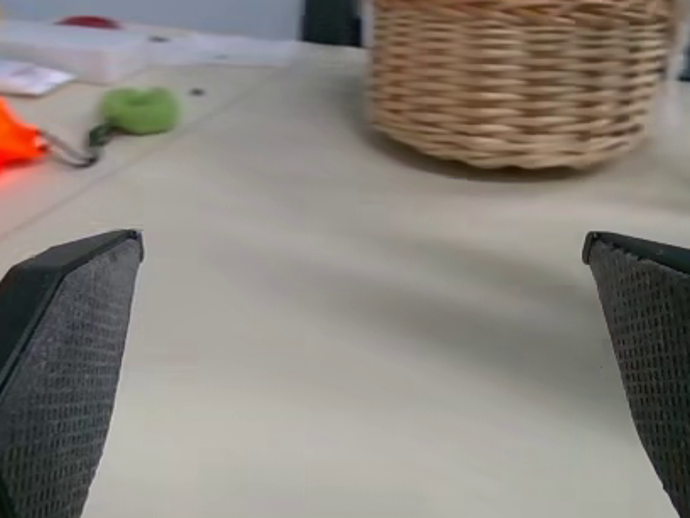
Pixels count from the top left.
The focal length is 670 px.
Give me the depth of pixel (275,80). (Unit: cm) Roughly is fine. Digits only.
62

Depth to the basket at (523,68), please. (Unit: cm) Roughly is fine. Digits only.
38

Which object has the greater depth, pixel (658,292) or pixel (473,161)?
pixel (473,161)

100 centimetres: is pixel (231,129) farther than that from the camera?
no

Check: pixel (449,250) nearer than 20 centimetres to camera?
no

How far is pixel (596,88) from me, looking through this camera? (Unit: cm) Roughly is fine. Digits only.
40

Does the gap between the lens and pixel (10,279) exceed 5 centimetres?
yes

